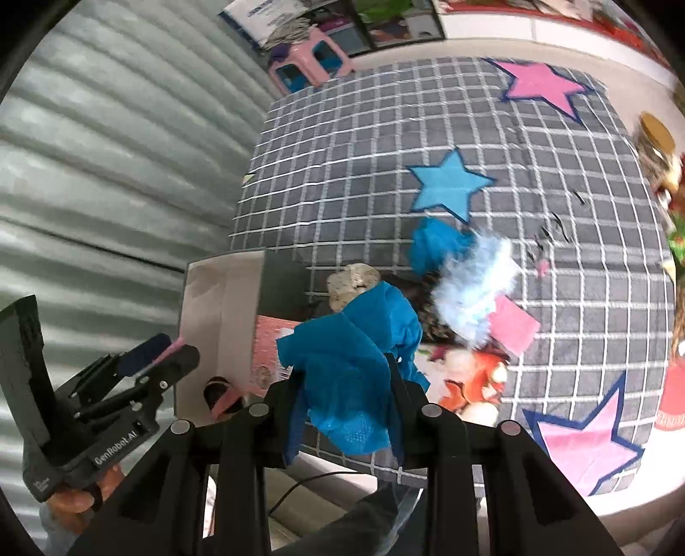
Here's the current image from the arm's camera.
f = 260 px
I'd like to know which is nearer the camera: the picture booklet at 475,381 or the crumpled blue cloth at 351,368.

The crumpled blue cloth

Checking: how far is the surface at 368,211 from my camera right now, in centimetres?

37.7 centimetres

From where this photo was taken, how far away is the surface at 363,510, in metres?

0.422 metres

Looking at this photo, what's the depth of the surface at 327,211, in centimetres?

40.8 centimetres

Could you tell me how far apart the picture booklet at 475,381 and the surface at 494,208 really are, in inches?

8.7 inches

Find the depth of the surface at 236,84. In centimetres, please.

91.0 centimetres

